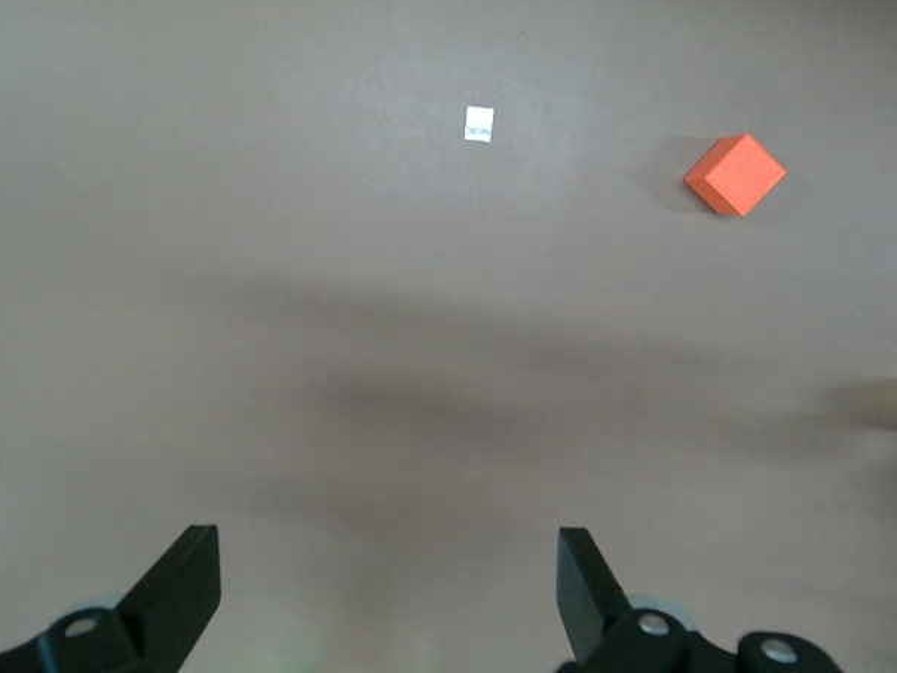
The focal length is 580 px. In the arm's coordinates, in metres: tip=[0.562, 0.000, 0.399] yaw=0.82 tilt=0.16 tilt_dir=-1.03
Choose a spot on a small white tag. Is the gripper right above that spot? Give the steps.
Small white tag: at (478, 119)
Where the gripper would land: (434, 285)
Gap right in the picture ≈ 0.043 m
Gap up in the picture ≈ 0.153 m
Picture right, in the arm's axes = (cos(yaw), sin(yaw)) = (cos(0.82), sin(0.82)) = (0.682, 0.731)
Picture up, in the arm's axes = (-sin(yaw), cos(yaw)) = (-0.731, 0.682)
Move = gap right * picture right + gap up * picture up = 0.043 * (0.682, 0.731) + 0.153 * (-0.731, 0.682) = (-0.083, 0.136) m
Target = tip + move = (0.562, 0.000) + (-0.083, 0.136) = (0.479, 0.136) m
Distance to move = sqrt((-0.083)^2 + 0.136^2) = 0.159 m
Lined up (within 0.02 m)? 0.159 >= 0.02, so no
